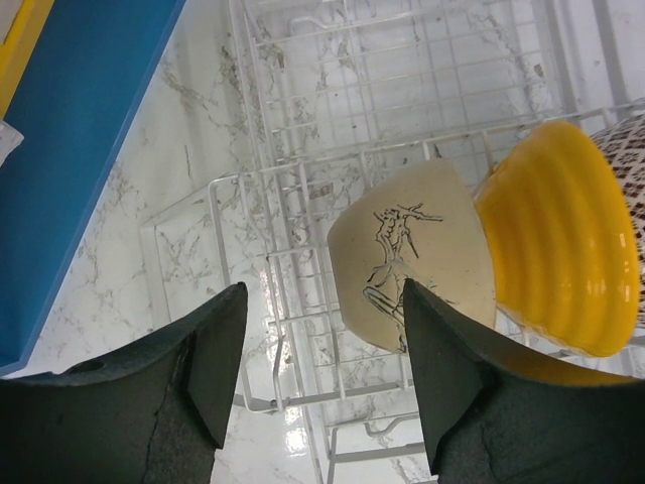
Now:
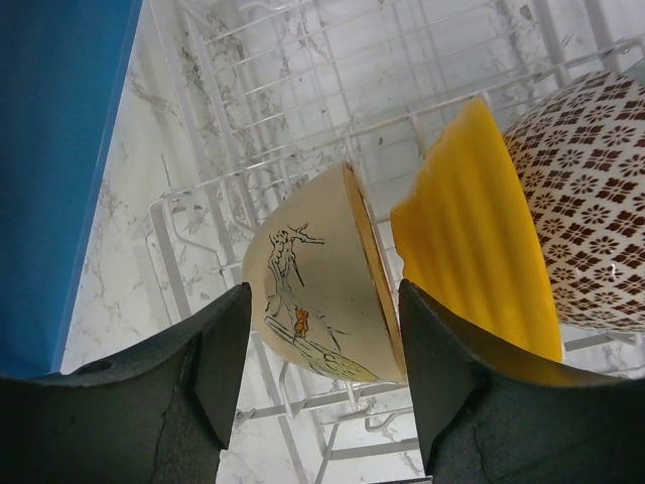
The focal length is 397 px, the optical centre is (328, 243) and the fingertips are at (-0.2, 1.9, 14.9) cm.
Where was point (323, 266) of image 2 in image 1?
[440, 240]
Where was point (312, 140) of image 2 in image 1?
[341, 151]
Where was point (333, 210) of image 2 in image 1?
[449, 192]
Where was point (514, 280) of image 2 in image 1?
[605, 266]
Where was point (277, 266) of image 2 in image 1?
[388, 240]
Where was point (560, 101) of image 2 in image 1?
[624, 132]
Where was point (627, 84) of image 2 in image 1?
out of view
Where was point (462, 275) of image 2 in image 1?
[551, 261]
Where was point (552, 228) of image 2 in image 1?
[632, 227]
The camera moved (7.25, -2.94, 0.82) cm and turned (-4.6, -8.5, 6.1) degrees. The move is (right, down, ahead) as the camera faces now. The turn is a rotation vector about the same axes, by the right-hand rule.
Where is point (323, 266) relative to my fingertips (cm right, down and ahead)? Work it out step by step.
Match in image 1: (440, 240)
Lens distortion: small
Corrected for the turn = (440, 240) rotated by (4.6, 8.5, -6.1) degrees = (505, 191)
Parallax in x = 505 − 323 = 182 px
Pixels from centre = 505 − 328 = 177 px
Depth = (focal length × move right − pixels from centre × move ahead) ÷ parallax = (397 × 7.25 − 177 × 0.82) ÷ 182 = (2878.25 − 145.14) ÷ 182 = 2733.11 ÷ 182 = 15.0 cm
Right of the camera = (x − centre x) × depth ÷ focal length = (323 − 328) × 15.0 ÷ 397 = -0.2 cm
Down from the camera = (y − centre y) × depth ÷ focal length = (266 − 243) × 15.0 ÷ 397 = 0.9 cm
From the fingertips = (right, down, depth) − fingertips = (-0.2, 0.9, 15.0) − (-0.2, 1.9, 14.9) = (0.0, -1.0, 0.1) cm
Would the fingertips close on that exact spot? maybe
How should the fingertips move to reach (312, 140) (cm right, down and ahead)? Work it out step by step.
Match in image 1: (341, 151)
Lens distortion: small
Corrected for the turn = (341, 151) rotated by (4.6, 8.5, -6.1) degrees = (390, 111)
Parallax in x = 390 − 312 = 78 px
Pixels from centre = 390 − 328 = 62 px
Depth = (focal length × move right − pixels from centre × move ahead) ÷ parallax = (397 × 7.25 − 62 × 0.82) ÷ 78 = (2878.25 − 50.84) ÷ 78 = 2827.41 ÷ 78 = 36.2 cm
Right of the camera = (x − centre x) × depth ÷ focal length = (312 − 328) × 36.2 ÷ 397 = -1.5 cm
Down from the camera = (y − centre y) × depth ÷ focal length = (140 − 243) × 36.2 ÷ 397 = -9.4 cm
From the fingertips = (right, down, depth) − fingertips = (-1.5, -9.4, 36.2) − (-0.2, 1.9, 14.9) = (-1.3, -11.3, 21.3) cm
Would the fingertips close on that exact spot? no
